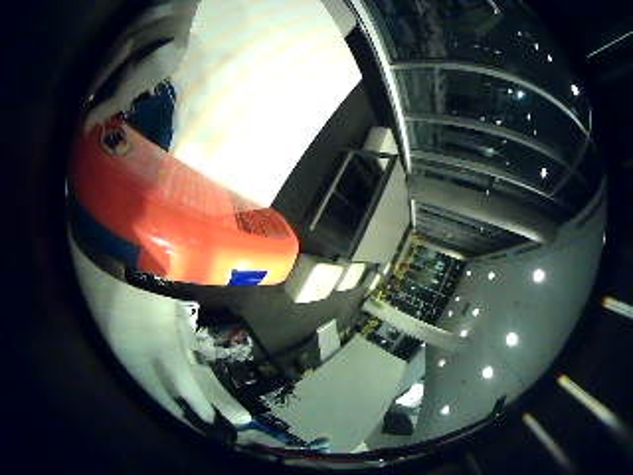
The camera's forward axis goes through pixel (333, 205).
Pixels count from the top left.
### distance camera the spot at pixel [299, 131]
0.45 meters

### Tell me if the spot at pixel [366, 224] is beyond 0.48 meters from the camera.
yes

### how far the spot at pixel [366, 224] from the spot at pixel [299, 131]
0.92 meters

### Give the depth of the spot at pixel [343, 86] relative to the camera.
0.54 meters

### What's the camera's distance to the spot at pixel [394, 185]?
1.44 meters

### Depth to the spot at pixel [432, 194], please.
3.03 meters

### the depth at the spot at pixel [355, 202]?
2.14 meters

